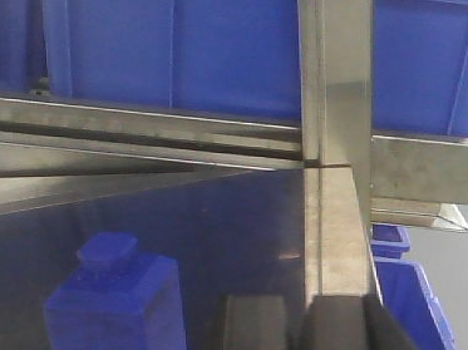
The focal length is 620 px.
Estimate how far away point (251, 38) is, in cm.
61.4
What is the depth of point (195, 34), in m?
0.615
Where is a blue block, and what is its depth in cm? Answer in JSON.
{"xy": [113, 318], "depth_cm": 23.2}
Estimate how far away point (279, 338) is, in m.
0.097
